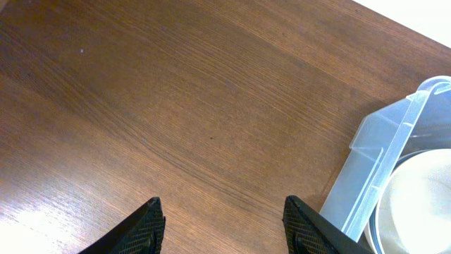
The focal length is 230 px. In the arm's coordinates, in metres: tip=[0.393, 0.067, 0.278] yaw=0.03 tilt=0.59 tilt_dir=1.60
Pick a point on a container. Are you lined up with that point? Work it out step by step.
Container: at (406, 128)
Going straight down, the gripper lands at: (224, 171)
Offset right in the image ≈ 0.204 m
Offset up in the image ≈ 0.057 m
Image right, in the arm's axes = (cos(yaw), sin(yaw)) = (cos(0.03), sin(0.03)) = (1.000, 0.030)
Image up, in the arm's axes = (-sin(yaw), cos(yaw)) = (-0.030, 1.000)
Move = offset right * image right + offset up * image up = 0.204 * (1.000, 0.030) + 0.057 * (-0.030, 1.000) = (0.202, 0.063) m
Target = tip + move = (0.393, 0.067) + (0.202, 0.063) = (0.595, 0.130) m
Distance to move = sqrt(0.202^2 + 0.063^2) = 0.212 m
Lined up (within 0.02 m)? 0.212 >= 0.02, so no
